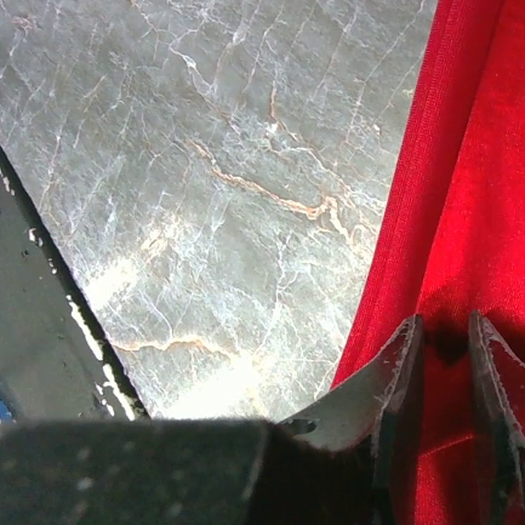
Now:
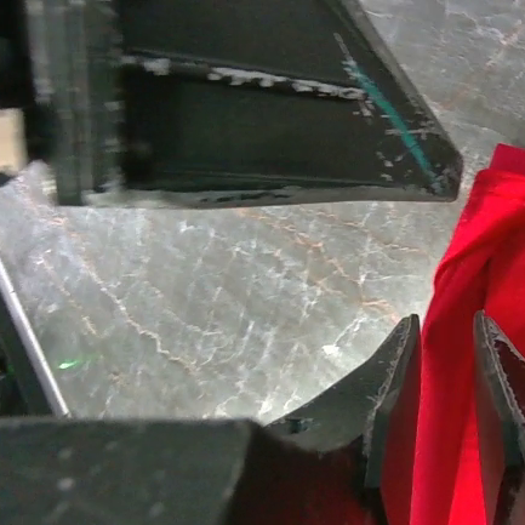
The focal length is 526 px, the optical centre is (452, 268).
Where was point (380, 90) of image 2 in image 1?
moved
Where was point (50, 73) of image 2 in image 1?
out of view
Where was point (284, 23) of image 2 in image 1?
out of view
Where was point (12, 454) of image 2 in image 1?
on the gripper
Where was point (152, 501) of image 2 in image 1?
on the gripper
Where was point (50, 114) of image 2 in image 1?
moved
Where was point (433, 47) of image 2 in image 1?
out of view
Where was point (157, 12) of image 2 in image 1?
out of view
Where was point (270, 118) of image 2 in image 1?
out of view
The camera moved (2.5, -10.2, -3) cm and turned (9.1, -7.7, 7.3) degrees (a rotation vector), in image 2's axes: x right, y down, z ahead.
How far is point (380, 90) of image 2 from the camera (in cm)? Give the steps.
In image 1: it moved, so can't triangulate
Depth ≈ 12.0 cm
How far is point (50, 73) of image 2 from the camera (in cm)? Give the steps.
In image 1: out of view, so can't triangulate
Depth ≈ 8.4 cm
